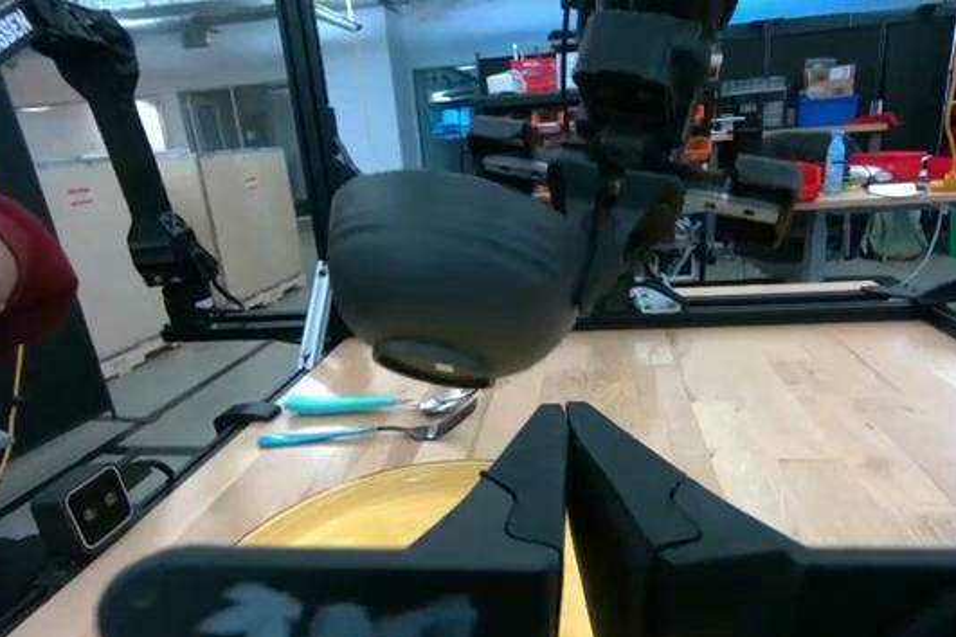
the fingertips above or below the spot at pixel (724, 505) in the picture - above
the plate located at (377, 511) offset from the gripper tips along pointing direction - 22.6 cm
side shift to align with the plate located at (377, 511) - 9.8 cm to the left
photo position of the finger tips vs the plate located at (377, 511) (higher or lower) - higher
